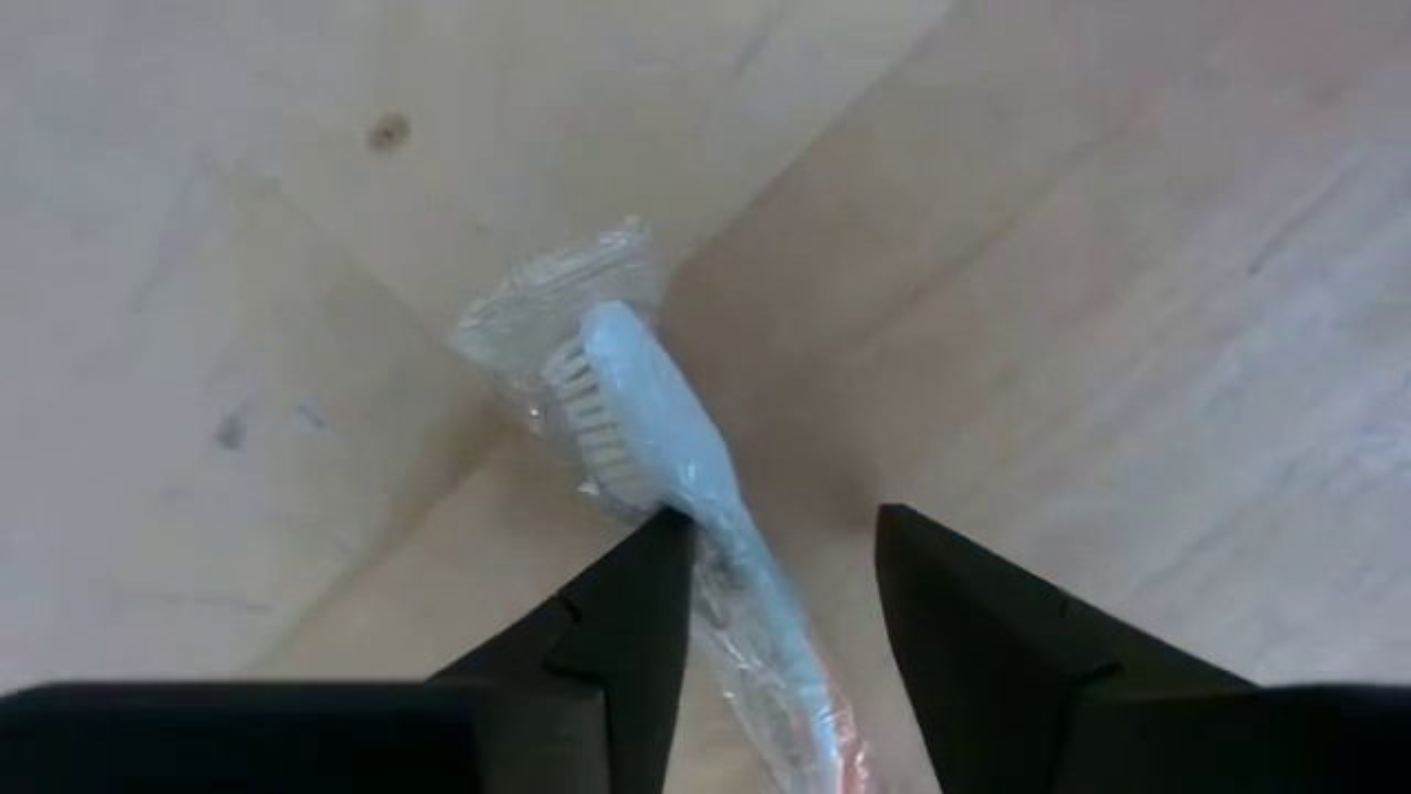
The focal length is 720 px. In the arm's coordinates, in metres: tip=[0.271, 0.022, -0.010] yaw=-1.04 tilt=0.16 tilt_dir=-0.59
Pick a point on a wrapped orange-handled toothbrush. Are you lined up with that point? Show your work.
Wrapped orange-handled toothbrush: pixel (660, 431)
Going straight down, the gripper lands at: (777, 528)
Gap right in the picture ≈ -0.017 m
Gap up in the picture ≈ 0.018 m
Picture right, in the arm's axes = (cos(yaw), sin(yaw)) = (cos(-1.04), sin(-1.04)) = (0.506, -0.862)
Picture up, in the arm's axes = (-sin(yaw), cos(yaw)) = (0.862, 0.506)
Move = gap right * picture right + gap up * picture up = -0.017 * (0.506, -0.862) + 0.018 * (0.862, 0.506) = (0.007, 0.024) m
New position = tip + move = (0.271, 0.022) + (0.007, 0.024) = (0.278, 0.046) m
Length of the move = sqrt(0.007^2 + 0.024^2) = 0.025 m
Lined up (within 0.02 m)? 0.025 >= 0.02, so no
